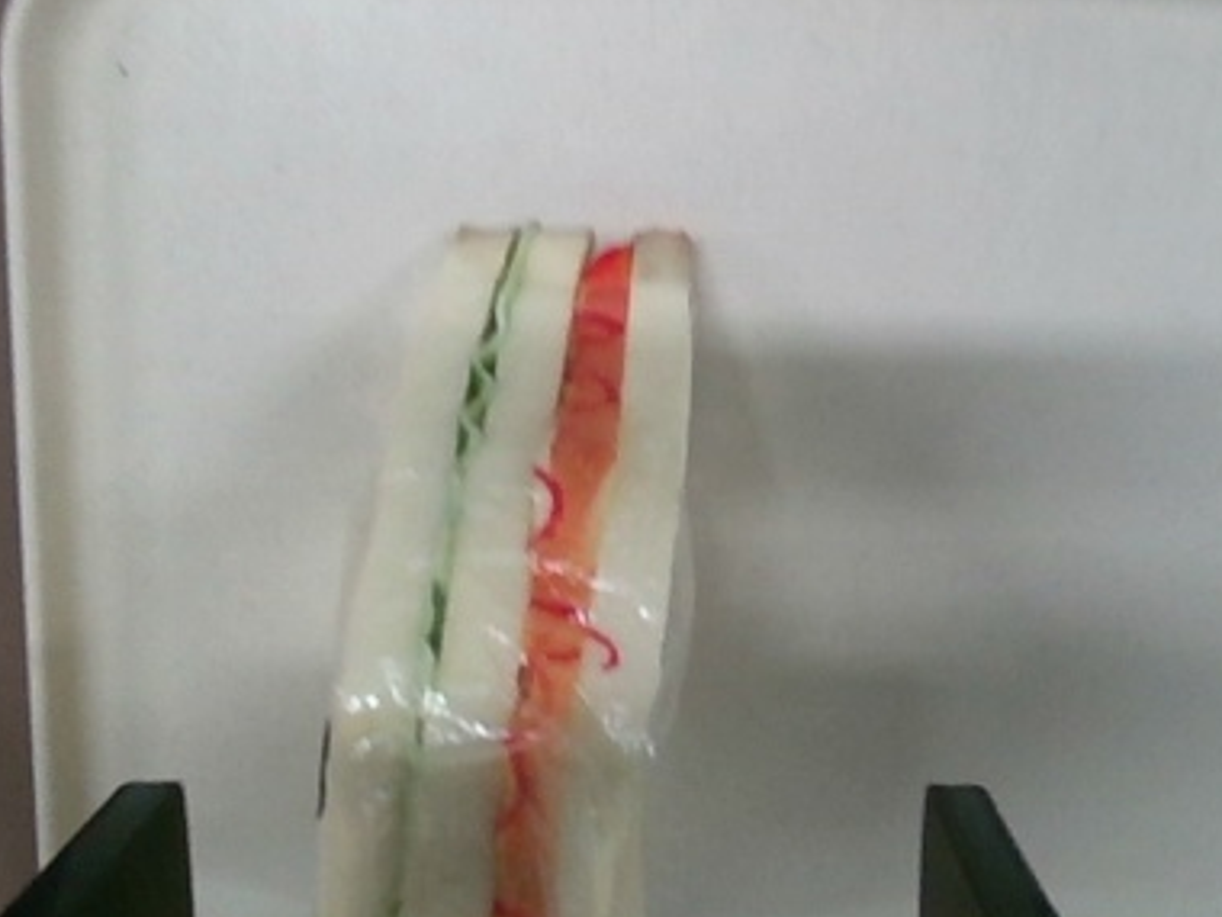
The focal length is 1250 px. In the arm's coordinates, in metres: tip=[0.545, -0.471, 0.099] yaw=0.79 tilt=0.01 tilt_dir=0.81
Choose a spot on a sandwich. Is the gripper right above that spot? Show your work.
Sandwich: pixel (506, 648)
Where the gripper would land: (569, 768)
Offset right in the image: about -0.009 m
Offset up in the image: about 0.013 m
Image right, in the arm's axes = (cos(yaw), sin(yaw)) = (cos(0.79), sin(0.79)) = (0.704, 0.710)
Image up, in the arm's axes = (-sin(yaw), cos(yaw)) = (-0.710, 0.704)
Move = offset right * image right + offset up * image up = -0.009 * (0.704, 0.710) + 0.013 * (-0.710, 0.704) = (-0.016, 0.003) m
Goal = tip + move = (0.545, -0.471) + (-0.016, 0.003) = (0.529, -0.468) m
Distance to move = sqrt((-0.016)^2 + 0.003^2) = 0.016 m
Lined up (within 0.02 m)? 0.016 < 0.02, so yes
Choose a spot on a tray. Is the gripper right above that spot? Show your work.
Tray: pixel (1066, 419)
Where the gripper would land: (569, 768)
Offset right in the image: about 0.096 m
Offset up in the image: about 0.033 m
Image right, in the arm's axes = (cos(yaw), sin(yaw)) = (cos(0.79), sin(0.79)) = (0.704, 0.710)
Image up, in the arm's axes = (-sin(yaw), cos(yaw)) = (-0.710, 0.704)
Move = offset right * image right + offset up * image up = 0.096 * (0.704, 0.710) + 0.033 * (-0.710, 0.704) = (0.044, 0.091) m
Goal = tip + move = (0.545, -0.471) + (0.044, 0.091) = (0.589, -0.380) m
Distance to move = sqrt(0.044^2 + 0.091^2) = 0.101 m
Lined up (within 0.02 m)? 0.101 >= 0.02, so no
